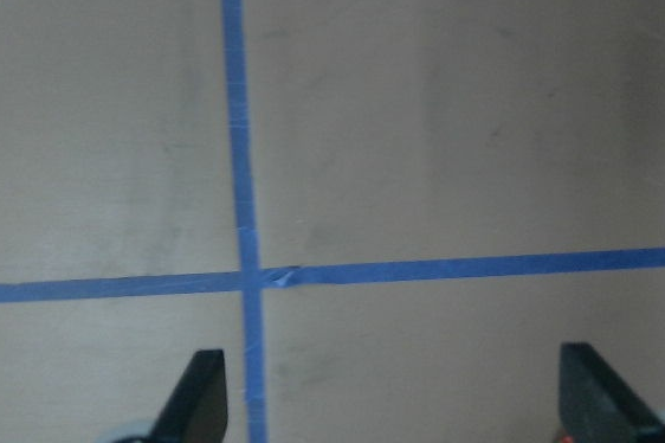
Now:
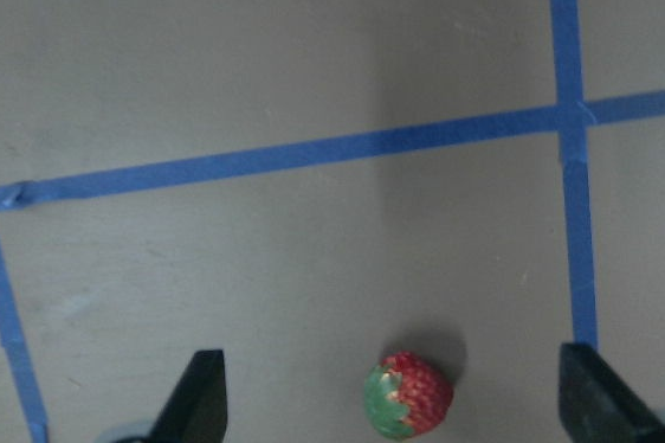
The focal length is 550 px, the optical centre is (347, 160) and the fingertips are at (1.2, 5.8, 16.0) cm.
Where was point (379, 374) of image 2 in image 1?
out of view
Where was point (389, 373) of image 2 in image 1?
out of view
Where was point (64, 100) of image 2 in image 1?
[339, 206]
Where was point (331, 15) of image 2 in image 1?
[556, 162]
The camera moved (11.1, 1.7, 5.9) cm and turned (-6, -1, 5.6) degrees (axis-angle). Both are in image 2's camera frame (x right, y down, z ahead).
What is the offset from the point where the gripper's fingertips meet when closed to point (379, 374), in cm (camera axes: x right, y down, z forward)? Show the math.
Same point in image 1: out of view, so can't triangulate
Estimated depth ≈ 21.7 cm
Right of the camera = (x - centre x) * depth / focal length = (379 - 347) * 21.7 / 550 = 1.3 cm
Down from the camera = (y - centre y) * depth / focal length = (374 - 160) * 21.7 / 550 = 8.4 cm
From the fingertips = (right, down, depth) - fingertips = (1.3, 8.4, 21.7) - (1.2, 5.8, 16.0) = (0.1, 2.6, 5.7) cm
Between the fingers? no
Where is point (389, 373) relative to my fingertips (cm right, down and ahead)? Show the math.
Same point in image 1: out of view, so can't triangulate
Estimated depth ≈ 21.5 cm
Right of the camera = (x - centre x) * depth / focal length = (389 - 347) * 21.5 / 550 = 1.6 cm
Down from the camera = (y - centre y) * depth / focal length = (373 - 160) * 21.5 / 550 = 8.3 cm
From the fingertips = (right, down, depth) - fingertips = (1.6, 8.3, 21.5) - (1.2, 5.8, 16.0) = (0.4, 2.5, 5.5) cm
Between the fingers? no
